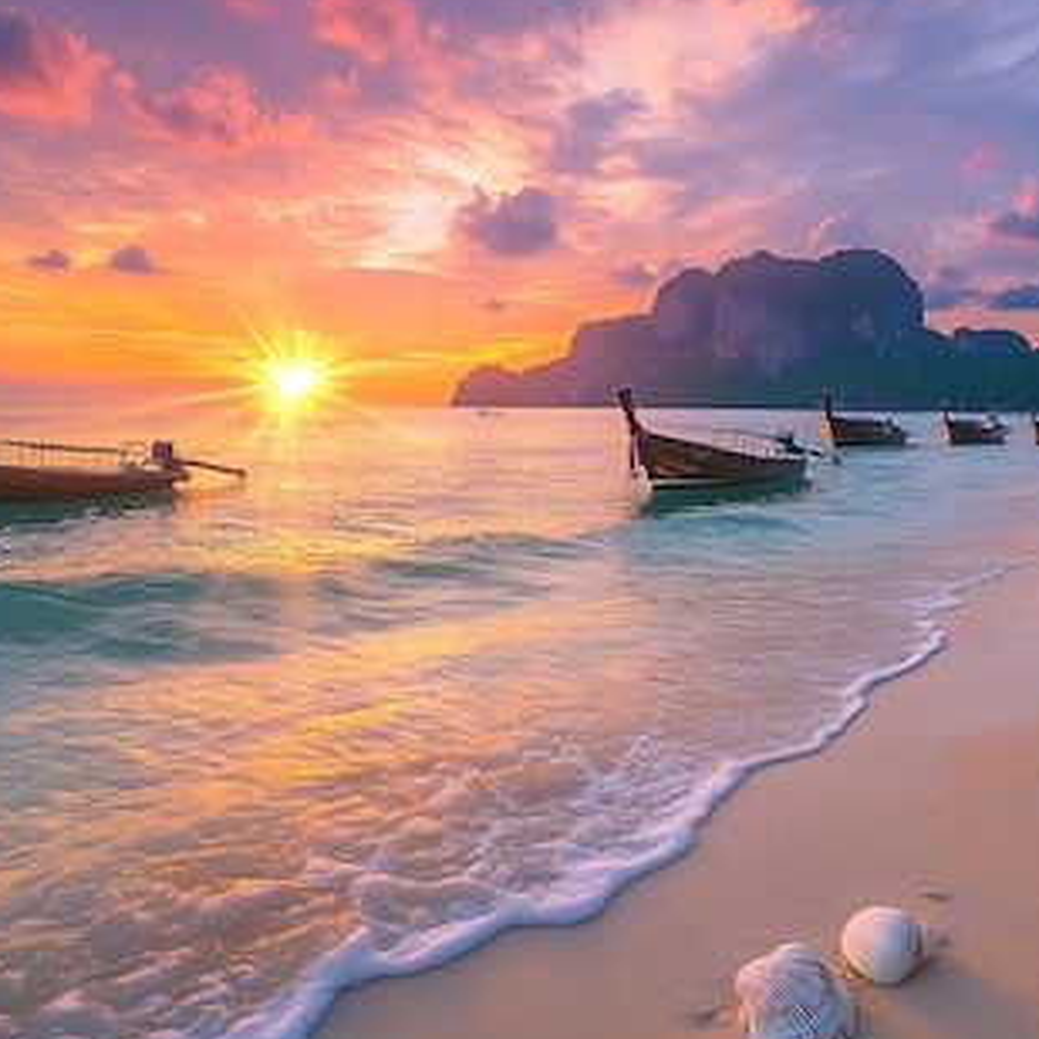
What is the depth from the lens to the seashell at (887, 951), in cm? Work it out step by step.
Opposite edges: (837, 944), (936, 944)
Physical size parallel to the image plane ≈ 33.9 cm
Size in the image = 936 − 837 = 99 px
Focal length ≈ 900 px
Distance = focal length × physical size ÷ size in the image = 900 × 33.9 ÷ 99 = 308.2 cm
